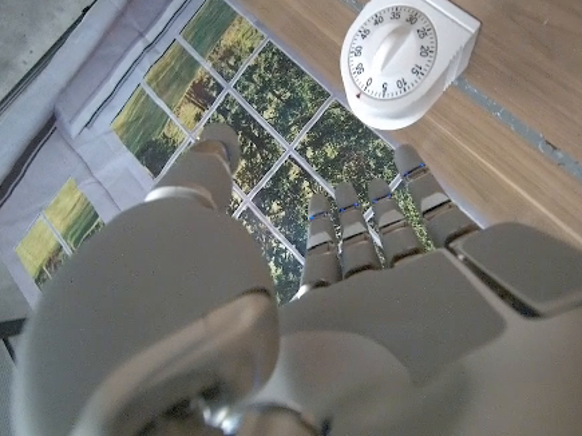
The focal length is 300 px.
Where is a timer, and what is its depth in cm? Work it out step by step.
Pixel: (407, 48)
Edges: (352, 25), (446, 88)
Span in the image = √((446 − 352)² + (88 − 25)²) = 113 px
Physical span ≈ 8.6 cm
Distance = focal length × physical span / span in the image = 300 × 8.6 / 113 = 22.8 cm
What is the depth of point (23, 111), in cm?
76.1
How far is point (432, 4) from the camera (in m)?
0.218
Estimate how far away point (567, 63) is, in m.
0.174
